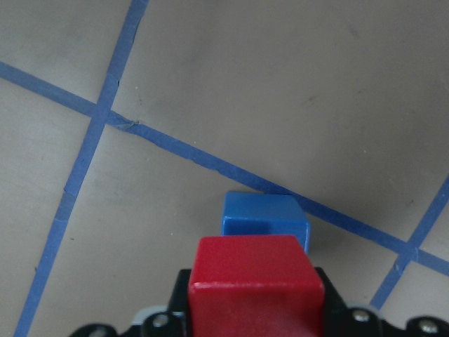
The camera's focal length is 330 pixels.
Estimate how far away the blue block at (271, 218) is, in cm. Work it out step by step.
True span ~ 5.1 cm
Edge pixels: (222, 207), (311, 227)
Apparent span = sqrt((311 - 222)**2 + (227 - 207)**2) = 91 px
Depth = focal length * true span / apparent span = 330 * 5.1 / 91 = 18.5 cm
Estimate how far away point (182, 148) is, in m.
0.22
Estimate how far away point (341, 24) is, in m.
0.20
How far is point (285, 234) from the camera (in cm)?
17.8
